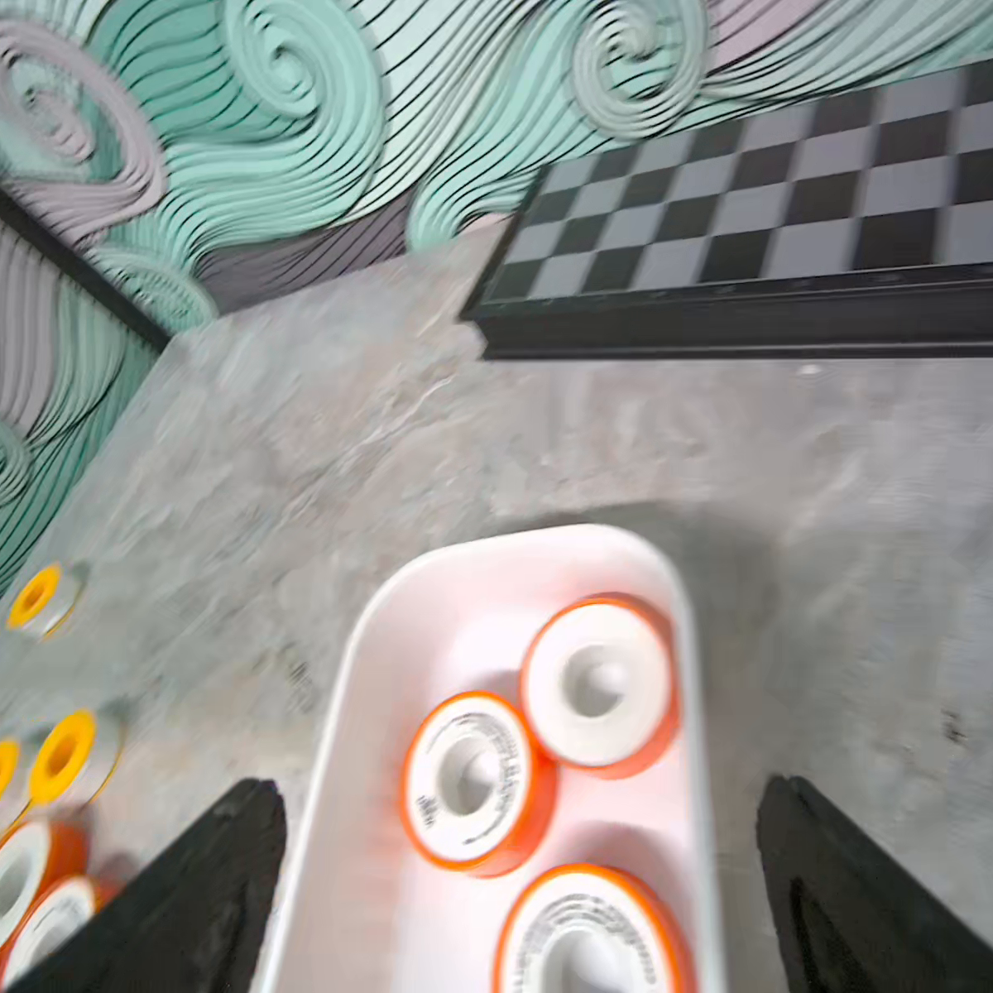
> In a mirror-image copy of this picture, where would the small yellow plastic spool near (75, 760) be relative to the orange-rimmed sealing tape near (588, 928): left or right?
right
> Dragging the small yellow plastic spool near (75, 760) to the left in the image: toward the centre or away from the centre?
away from the centre
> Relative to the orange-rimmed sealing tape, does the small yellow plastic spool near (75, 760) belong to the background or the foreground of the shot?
the background
